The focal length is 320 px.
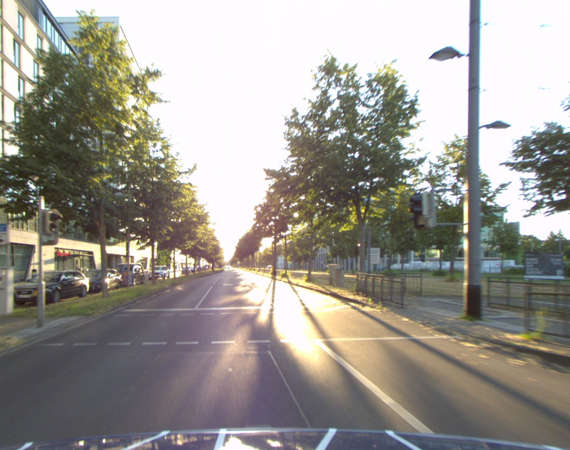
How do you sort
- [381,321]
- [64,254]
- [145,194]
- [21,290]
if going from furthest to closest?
[64,254] > [145,194] > [21,290] > [381,321]

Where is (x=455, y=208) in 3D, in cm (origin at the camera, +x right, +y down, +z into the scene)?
(1095, -86, 2456)

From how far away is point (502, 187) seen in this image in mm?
27100

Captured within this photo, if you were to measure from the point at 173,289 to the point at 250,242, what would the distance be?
1634 inches

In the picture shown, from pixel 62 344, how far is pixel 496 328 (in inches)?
404

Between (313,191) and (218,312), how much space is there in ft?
25.8

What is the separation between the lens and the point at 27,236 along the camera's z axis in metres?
26.2

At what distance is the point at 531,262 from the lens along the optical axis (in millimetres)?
34291

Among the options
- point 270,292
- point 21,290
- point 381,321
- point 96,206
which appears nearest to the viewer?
point 381,321

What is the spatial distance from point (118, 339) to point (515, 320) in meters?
10.3

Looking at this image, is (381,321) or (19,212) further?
(19,212)

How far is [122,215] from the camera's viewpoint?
56.9 feet

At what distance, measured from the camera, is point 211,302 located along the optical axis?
14.2m

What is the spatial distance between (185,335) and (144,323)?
7.18ft

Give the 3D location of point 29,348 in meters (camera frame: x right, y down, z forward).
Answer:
(-5.46, 2.59, 5.76)

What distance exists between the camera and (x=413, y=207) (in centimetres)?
893

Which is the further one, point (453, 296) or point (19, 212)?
point (453, 296)

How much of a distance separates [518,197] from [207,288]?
19.4 metres

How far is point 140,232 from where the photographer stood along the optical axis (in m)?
20.9

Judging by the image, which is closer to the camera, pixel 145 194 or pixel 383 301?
pixel 383 301

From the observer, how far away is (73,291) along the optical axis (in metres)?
13.4

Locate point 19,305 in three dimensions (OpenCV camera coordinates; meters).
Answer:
(-10.82, 3.17, 11.11)

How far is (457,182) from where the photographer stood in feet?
92.0
